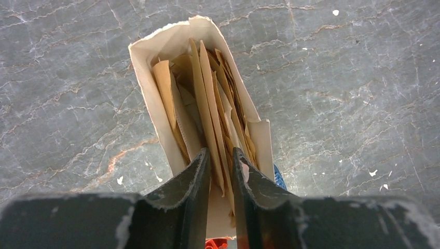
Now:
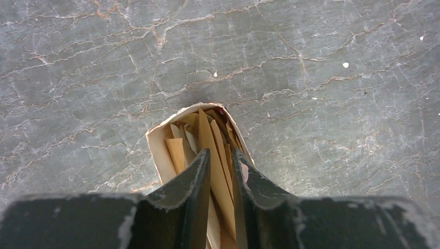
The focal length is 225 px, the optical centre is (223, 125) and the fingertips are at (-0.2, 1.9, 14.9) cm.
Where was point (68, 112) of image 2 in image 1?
[51, 73]
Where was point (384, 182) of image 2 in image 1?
[379, 134]
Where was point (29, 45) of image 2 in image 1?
[5, 2]
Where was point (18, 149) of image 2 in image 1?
[1, 112]
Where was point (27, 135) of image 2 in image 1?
[9, 97]
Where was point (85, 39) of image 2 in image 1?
out of view
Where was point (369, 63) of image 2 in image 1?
[359, 10]
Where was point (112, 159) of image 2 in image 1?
[100, 120]
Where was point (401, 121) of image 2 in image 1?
[395, 69]
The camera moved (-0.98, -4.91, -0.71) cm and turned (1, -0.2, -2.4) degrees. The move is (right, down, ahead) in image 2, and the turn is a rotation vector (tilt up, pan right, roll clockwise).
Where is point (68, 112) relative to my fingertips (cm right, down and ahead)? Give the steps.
In image 1: (51, 73)
Lens distortion: small
With the camera's turn undone = (51, 73) rotated by (-1, 0.2, 2.4) degrees = (55, 70)
Disparity in y = 70 - 112 = -42 px
Pixels from centre = 70 - 125 = -55 px
Depth = (focal length · move down - pixels from centre · move ahead) / disparity = (225 · (-4.91) - (-55) · (-0.71)) / (-42) = (-1104.75 - 39.05) / (-42) = -1143.8 / (-42) = 27.2 cm
Right of the camera ≈ -19.0 cm
Down from the camera ≈ -1.5 cm
From the fingertips = (right, down, depth) - fingertips = (-19.0, -1.5, 27.2) - (-0.2, 1.9, 14.9) = (-18.8, -3.4, 12.3) cm
Is that point where the fingertips would close? no
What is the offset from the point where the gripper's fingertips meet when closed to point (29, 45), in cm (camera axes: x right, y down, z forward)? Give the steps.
In image 1: (5, 2)
Lens distortion: small
With the camera's turn undone = (5, 2) rotated by (-1, 0.2, 2.4) degrees = (14, -1)
Disparity in y = -1 - 45 = -46 px
Pixels from centre = -1 - 125 = -126 px
Depth = (focal length · move down - pixels from centre · move ahead) / disparity = (225 · (-4.91) - (-126) · (-0.71)) / (-46) = (-1104.75 - 89.46) / (-46) = -1194.21 / (-46) = 26.0 cm
Right of the camera ≈ -22.7 cm
Down from the camera ≈ -9.3 cm
From the fingertips = (right, down, depth) - fingertips = (-22.7, -9.3, 26.0) - (-0.2, 1.9, 14.9) = (-22.5, -11.2, 11.1) cm
Is that point where the fingertips would close? no
